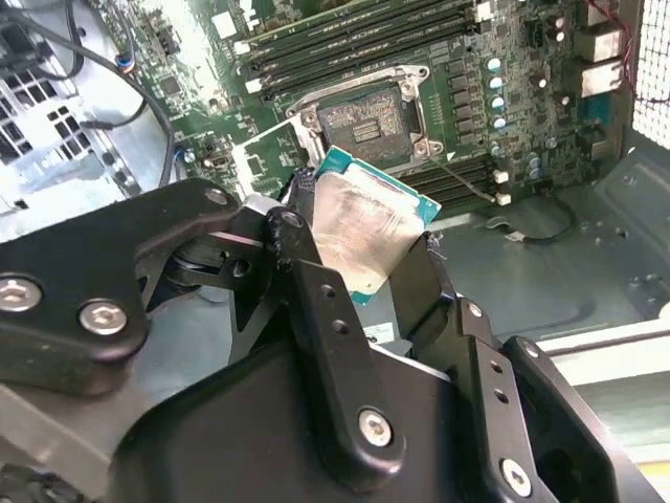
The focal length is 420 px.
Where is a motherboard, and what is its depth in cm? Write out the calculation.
Position in the image: (487, 91)
Opposite edges: (164, 106), (608, 106)
Apparent size = 608 - 164 = 444 px
Physical size ≈ 30.8 cm
Depth = focal length × physical size / apparent size = 420 × 30.8 / 444 = 29.1 cm
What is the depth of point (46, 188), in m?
0.25
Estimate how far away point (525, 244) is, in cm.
29.7
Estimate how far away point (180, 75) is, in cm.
28.4
